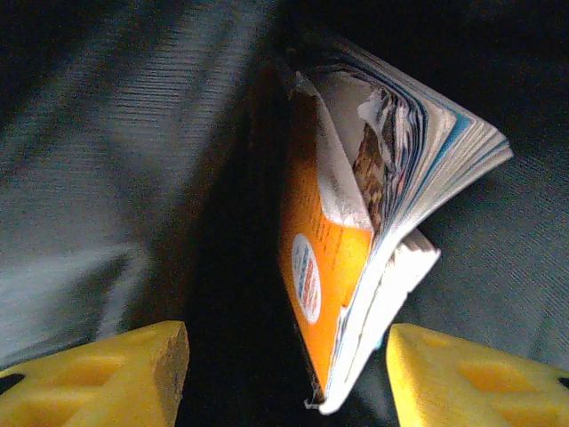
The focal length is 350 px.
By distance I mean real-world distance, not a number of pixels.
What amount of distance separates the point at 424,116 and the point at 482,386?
0.236 ft

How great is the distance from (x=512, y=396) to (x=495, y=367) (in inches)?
0.49

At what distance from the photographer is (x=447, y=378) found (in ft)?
0.210

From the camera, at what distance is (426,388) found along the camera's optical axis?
0.070 m

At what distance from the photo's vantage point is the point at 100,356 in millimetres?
71

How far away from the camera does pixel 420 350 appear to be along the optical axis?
0.247ft

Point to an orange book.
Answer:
[324,258]

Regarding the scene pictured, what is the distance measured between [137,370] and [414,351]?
0.058 metres

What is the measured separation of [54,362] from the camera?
0.068 meters

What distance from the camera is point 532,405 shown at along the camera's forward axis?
58 millimetres

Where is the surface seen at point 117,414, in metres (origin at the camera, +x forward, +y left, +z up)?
(0.058, 0.028, -0.034)

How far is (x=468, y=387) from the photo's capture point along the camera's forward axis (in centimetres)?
6.1

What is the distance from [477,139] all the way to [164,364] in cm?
10.4

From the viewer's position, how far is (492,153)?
0.105 metres

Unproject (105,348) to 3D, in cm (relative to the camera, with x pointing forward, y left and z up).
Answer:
(7.4, 3.8, -2.9)

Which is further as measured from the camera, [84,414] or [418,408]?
[418,408]
